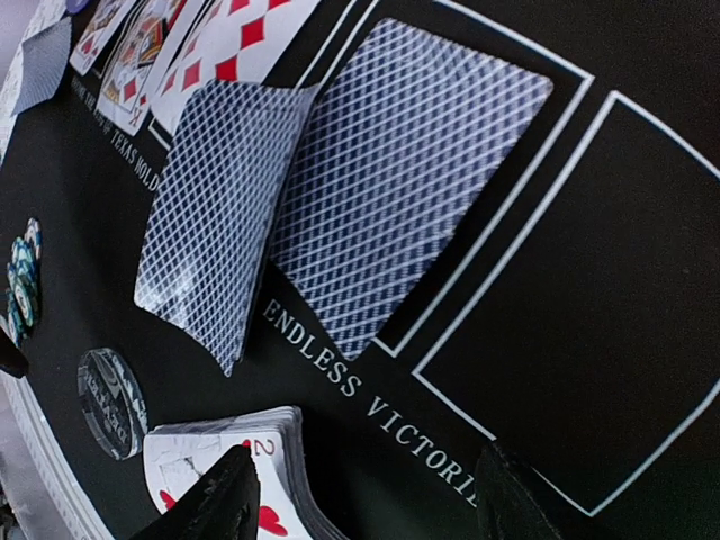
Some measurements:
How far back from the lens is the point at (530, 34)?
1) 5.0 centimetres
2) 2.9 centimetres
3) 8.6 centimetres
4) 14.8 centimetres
3
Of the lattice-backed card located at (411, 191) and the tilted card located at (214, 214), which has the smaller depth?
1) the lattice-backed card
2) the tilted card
1
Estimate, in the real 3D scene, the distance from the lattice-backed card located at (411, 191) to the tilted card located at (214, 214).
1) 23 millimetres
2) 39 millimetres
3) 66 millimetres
3
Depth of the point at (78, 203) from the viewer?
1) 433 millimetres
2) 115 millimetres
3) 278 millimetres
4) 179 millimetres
4
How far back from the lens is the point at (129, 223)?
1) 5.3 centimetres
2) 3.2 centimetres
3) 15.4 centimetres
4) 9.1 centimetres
3
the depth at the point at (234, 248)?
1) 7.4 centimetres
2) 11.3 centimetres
2
